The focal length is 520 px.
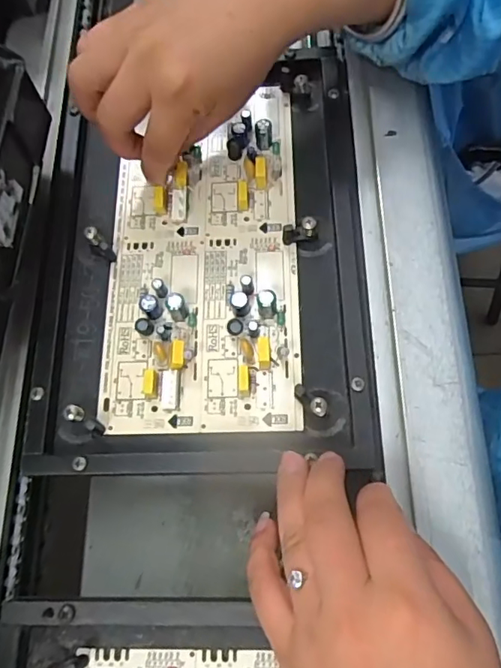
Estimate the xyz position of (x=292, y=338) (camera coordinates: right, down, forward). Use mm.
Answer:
(22, 2, 272)

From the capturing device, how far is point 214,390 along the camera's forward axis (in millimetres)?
265

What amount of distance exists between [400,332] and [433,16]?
0.499 ft

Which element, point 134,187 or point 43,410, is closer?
point 43,410

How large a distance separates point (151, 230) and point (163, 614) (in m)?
0.20

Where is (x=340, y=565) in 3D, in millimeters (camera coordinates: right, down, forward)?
(32, 82, 183)

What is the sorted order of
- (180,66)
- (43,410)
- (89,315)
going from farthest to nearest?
1. (89,315)
2. (43,410)
3. (180,66)

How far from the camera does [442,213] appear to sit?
0.28 metres

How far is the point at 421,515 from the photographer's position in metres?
0.23

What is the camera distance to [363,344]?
10.41 inches

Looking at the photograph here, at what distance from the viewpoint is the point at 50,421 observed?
259 millimetres

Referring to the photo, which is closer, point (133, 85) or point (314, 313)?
point (133, 85)

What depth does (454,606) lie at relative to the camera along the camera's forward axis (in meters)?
0.18

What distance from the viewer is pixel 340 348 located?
267 mm

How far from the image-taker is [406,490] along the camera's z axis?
0.768 feet

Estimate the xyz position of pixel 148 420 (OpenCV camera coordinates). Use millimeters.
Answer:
(-52, 44, 262)

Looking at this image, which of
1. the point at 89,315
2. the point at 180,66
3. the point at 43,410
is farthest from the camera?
the point at 89,315

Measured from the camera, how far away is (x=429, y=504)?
231 mm

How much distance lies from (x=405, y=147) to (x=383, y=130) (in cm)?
1.6

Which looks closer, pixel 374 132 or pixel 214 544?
pixel 374 132

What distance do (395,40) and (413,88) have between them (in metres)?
0.04

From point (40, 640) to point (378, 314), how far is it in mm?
222

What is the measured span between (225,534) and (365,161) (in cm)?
25.3
